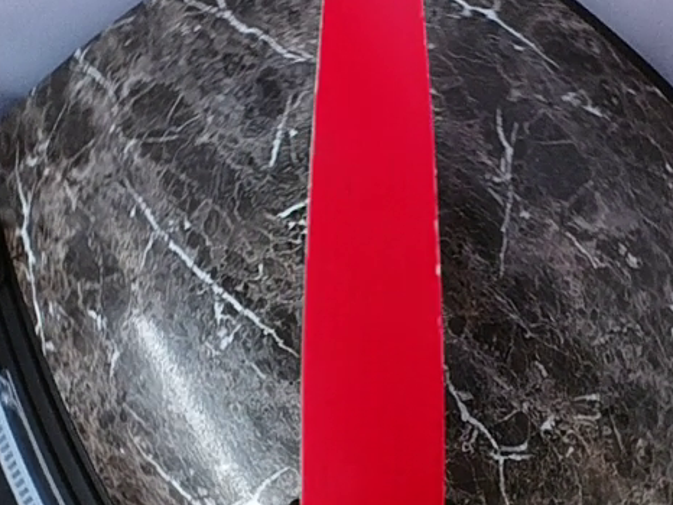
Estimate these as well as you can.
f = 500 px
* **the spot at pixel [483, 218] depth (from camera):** 42.6cm
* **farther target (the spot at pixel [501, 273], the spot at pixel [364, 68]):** The spot at pixel [501, 273]
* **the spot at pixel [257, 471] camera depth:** 39.6cm
